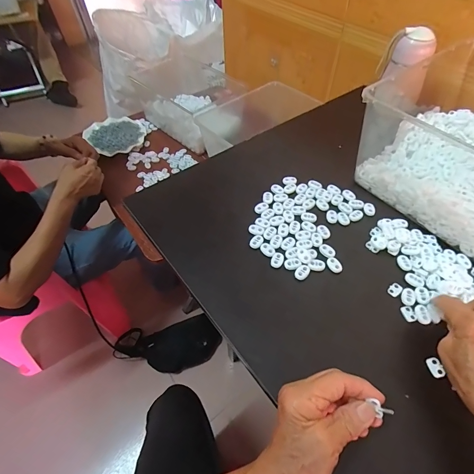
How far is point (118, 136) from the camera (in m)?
0.901
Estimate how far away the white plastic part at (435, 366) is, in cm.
32.0
